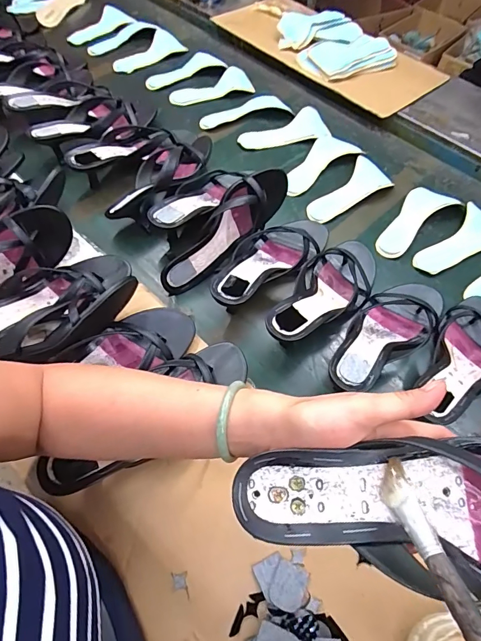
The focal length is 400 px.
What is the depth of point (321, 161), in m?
0.718
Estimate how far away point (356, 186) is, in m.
0.672
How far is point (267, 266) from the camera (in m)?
0.553
